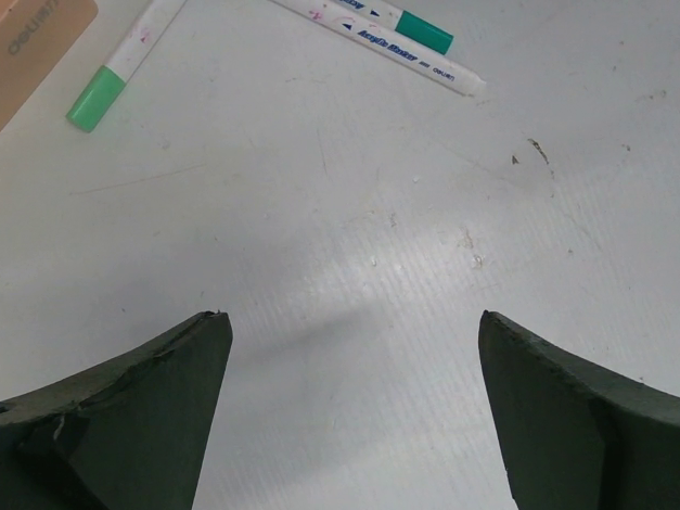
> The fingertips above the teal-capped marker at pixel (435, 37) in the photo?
No.
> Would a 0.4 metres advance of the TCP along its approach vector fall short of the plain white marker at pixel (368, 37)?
No
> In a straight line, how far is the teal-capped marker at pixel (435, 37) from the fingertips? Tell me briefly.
0.178 metres, roughly.
